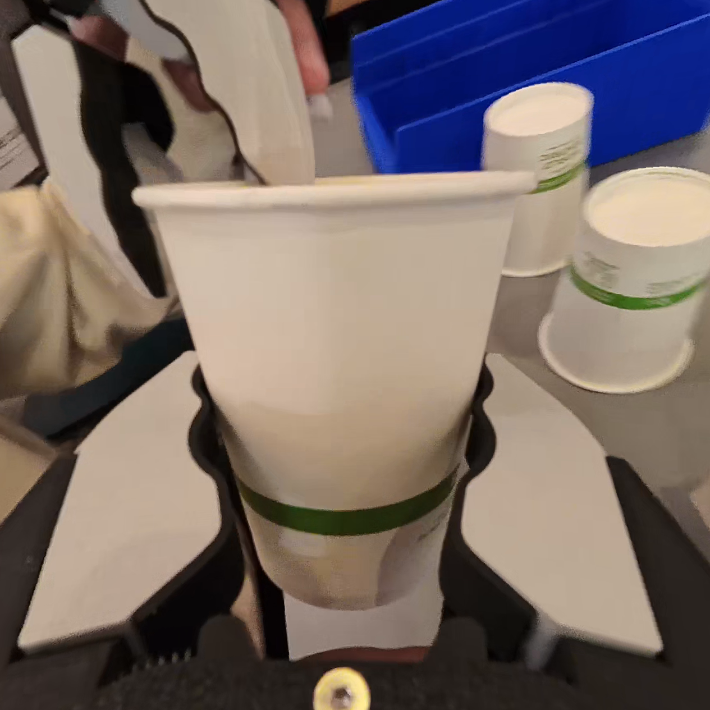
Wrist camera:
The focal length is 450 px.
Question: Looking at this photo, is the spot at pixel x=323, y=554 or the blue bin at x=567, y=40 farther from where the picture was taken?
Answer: The blue bin at x=567, y=40 lies farther out.

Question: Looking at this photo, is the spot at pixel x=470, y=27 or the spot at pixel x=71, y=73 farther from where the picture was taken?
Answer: The spot at pixel x=470, y=27 lies farther out.

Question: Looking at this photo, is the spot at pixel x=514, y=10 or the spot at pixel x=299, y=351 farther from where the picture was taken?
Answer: The spot at pixel x=514, y=10 lies farther out.

